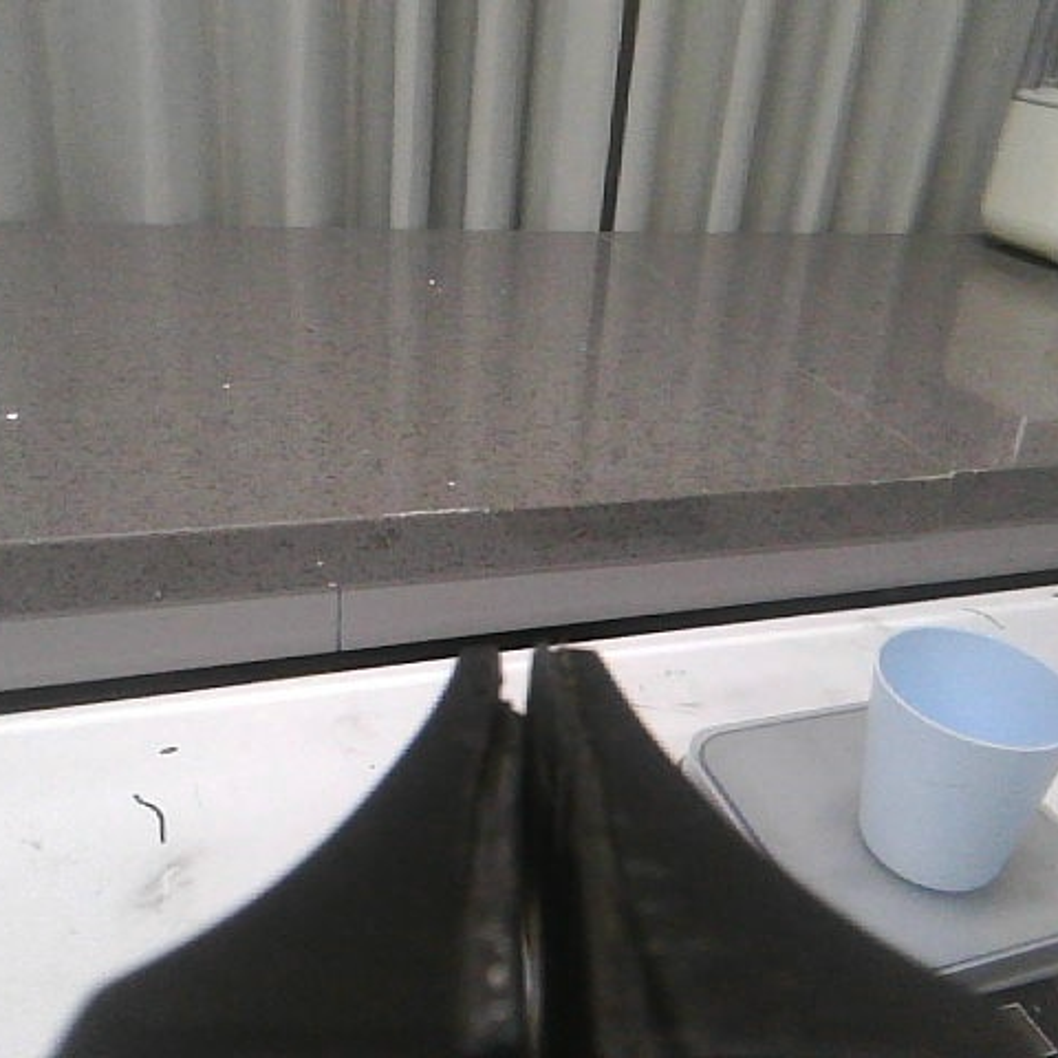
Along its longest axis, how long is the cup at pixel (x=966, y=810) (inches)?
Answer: 4.0 inches
